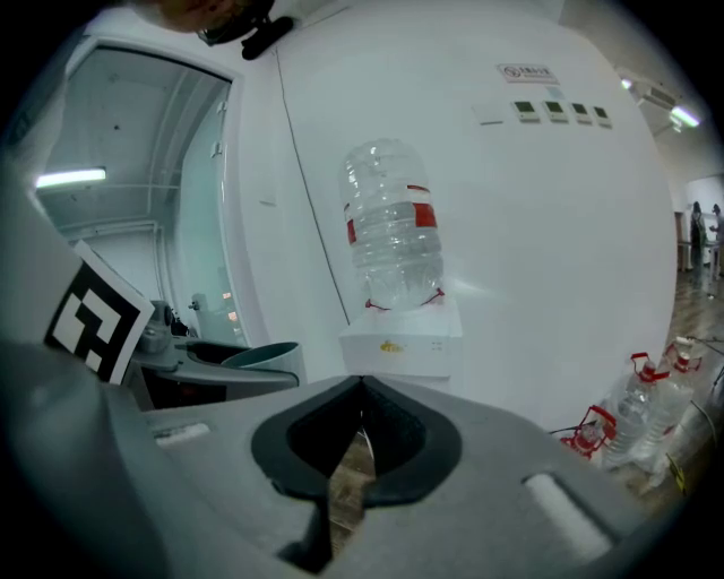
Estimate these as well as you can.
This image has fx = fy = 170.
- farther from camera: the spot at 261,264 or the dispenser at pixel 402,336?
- the spot at 261,264
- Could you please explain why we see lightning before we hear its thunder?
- Light travels much faster than sound, so the flash reaches us first.
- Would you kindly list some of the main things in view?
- Water bottles, gripper, wall, glass door, ceiling lights, wall panels
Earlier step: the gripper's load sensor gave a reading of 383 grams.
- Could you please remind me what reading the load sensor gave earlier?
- 383 grams
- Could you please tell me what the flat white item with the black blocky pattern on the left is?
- It looks like a printed square visual marker, similar to the tags used for tracking.
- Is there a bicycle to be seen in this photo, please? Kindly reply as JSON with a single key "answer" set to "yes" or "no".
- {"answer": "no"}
